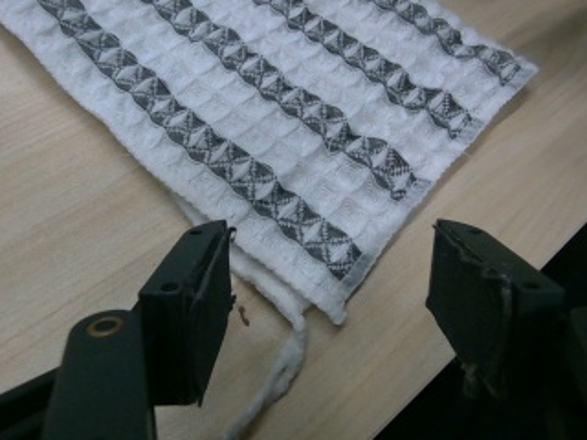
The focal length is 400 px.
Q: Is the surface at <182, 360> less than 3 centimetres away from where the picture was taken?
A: No.
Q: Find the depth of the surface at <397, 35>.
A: 16.3 centimetres or so.
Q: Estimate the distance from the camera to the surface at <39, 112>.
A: The surface at <39, 112> sits about 14.0 centimetres away.
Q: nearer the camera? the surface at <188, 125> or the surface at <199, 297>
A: That's the surface at <199, 297>.
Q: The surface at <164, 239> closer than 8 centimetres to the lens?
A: No.
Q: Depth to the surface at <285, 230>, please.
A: The depth is 12.3 centimetres.
